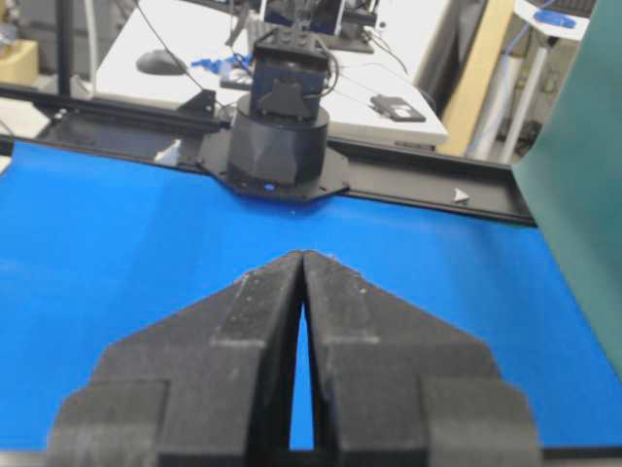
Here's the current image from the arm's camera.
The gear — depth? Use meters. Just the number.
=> not in the image
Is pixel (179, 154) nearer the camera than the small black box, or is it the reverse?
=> pixel (179, 154)
